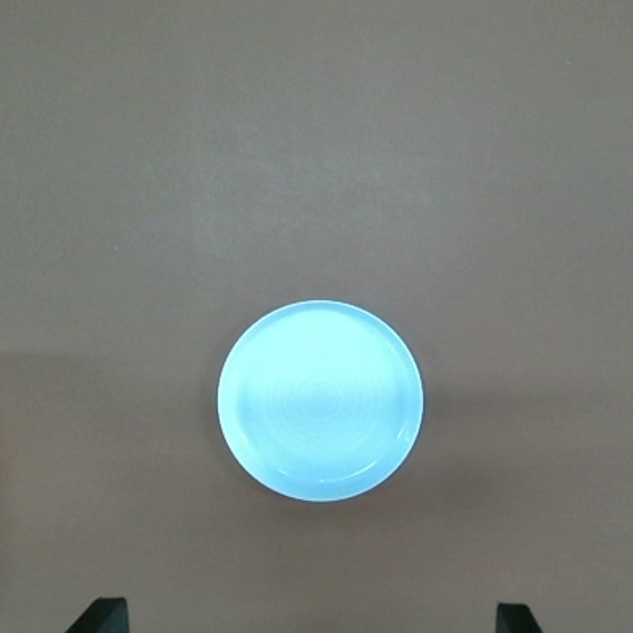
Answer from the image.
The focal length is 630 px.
- How far is the light blue plate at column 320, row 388 from the end effector fingertips, in meters? Tell me briefly.
- Approximately 0.417 meters.
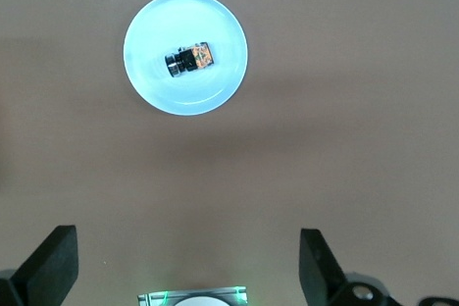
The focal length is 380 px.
- How far is the light blue plate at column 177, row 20 from the end effector fingertips, in meters? Tell me briefly.
- Approximately 0.444 meters.
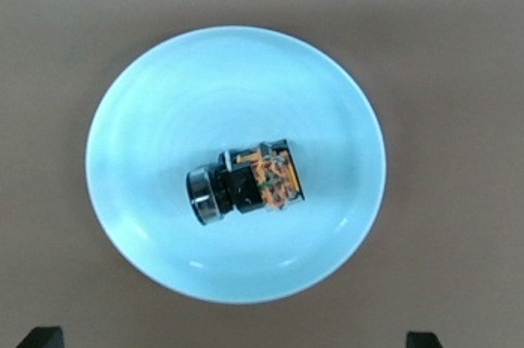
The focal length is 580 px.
- How far is the light blue plate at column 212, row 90 from the end effector fingertips, in meters? Tell me briefly.
- Approximately 0.213 meters.
